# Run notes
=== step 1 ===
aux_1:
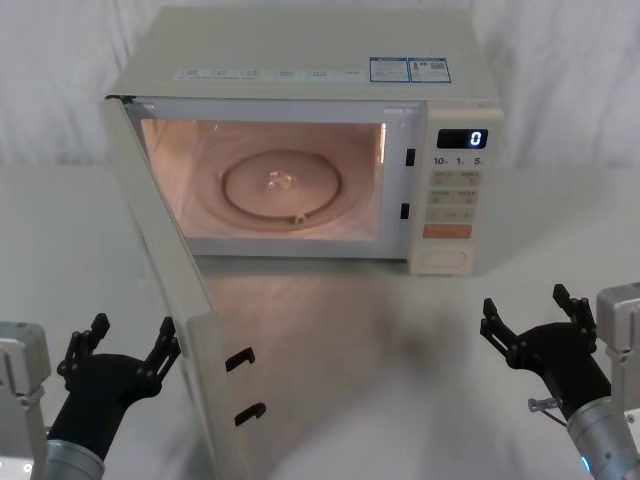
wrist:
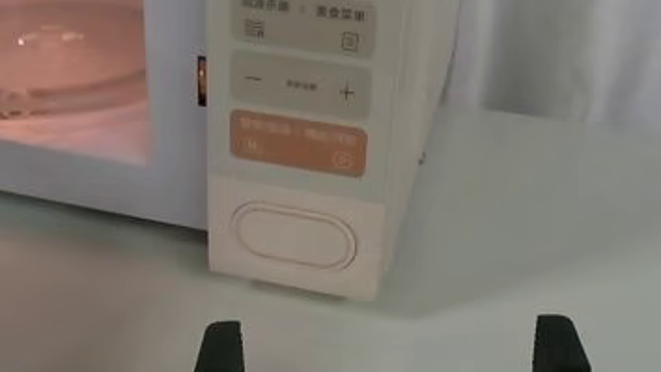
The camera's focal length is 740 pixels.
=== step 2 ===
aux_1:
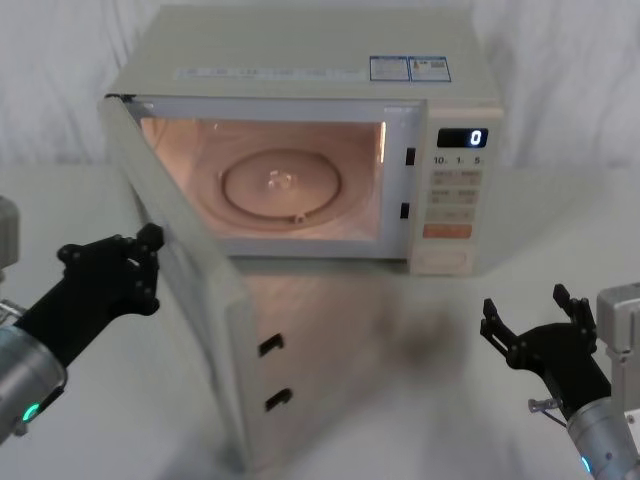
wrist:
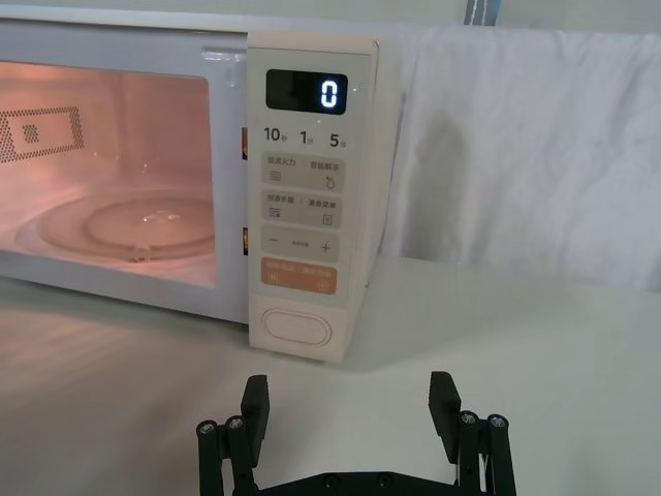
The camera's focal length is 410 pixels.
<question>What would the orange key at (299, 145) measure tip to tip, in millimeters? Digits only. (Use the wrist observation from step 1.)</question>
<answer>59</answer>
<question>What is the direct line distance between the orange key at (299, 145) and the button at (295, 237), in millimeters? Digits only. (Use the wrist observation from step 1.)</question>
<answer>47</answer>
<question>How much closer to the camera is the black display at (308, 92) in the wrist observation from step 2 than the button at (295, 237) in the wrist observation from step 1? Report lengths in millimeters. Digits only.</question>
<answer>73</answer>
